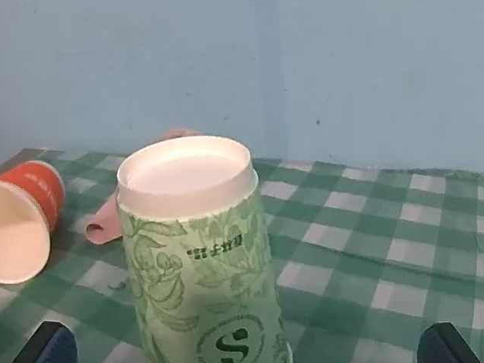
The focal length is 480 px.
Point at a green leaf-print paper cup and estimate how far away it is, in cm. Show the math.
Position in the image: (218, 351)
Edge pixels: (132, 292), (272, 267)
Size in pixels = sqrt((272 - 132)^2 + (292 - 267)^2) = 142 px
True size: about 6.4 cm
Distance = focal length * true size / size in pixels = 480 * 6.4 / 142 = 21.6 cm
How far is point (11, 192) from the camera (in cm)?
32.6
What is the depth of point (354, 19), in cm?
41.1
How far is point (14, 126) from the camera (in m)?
0.616
